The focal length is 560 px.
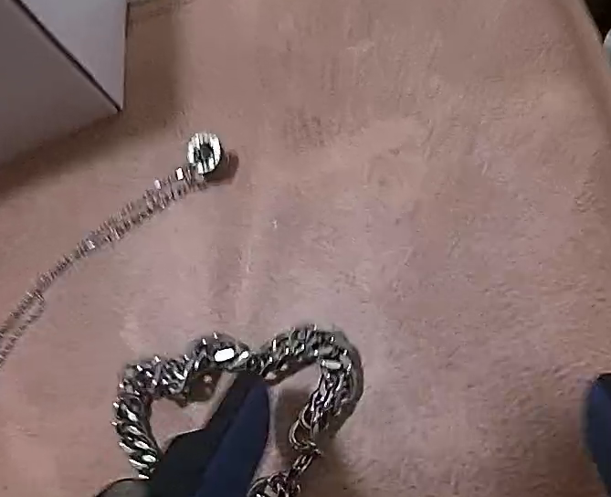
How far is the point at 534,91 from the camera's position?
0.464ft

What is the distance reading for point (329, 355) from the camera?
13.5cm

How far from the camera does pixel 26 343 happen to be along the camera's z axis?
6.44 inches

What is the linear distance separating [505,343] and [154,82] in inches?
5.34

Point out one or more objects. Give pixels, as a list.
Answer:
- thick silver chain [326, 341]

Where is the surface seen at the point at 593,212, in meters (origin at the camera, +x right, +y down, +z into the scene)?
(0.072, -0.009, 0.128)

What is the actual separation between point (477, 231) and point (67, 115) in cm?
13.5

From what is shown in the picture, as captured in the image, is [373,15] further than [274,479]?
Yes

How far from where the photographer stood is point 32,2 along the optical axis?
129 millimetres

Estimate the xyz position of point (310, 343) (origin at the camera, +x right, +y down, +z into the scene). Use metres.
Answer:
(0.001, 0.023, 0.137)

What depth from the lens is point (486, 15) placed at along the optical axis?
0.153 meters

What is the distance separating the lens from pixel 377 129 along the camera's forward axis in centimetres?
15.0

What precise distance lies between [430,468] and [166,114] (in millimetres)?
128

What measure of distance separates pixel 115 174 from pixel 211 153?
0.038 metres

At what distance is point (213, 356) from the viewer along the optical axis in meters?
0.144

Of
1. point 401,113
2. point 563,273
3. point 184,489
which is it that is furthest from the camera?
point 401,113

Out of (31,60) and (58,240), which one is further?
(58,240)

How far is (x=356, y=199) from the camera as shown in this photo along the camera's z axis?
0.146 metres
